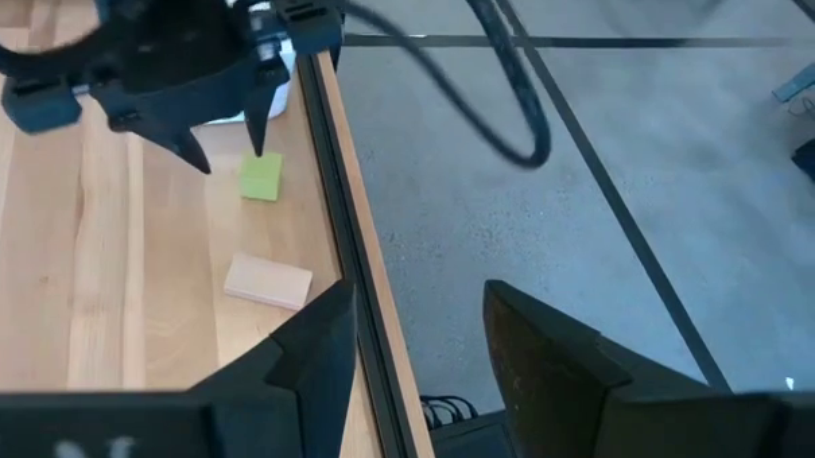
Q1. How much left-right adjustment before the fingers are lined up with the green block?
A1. left by 4.6 inches

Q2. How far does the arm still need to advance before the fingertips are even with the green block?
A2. 10.6 inches

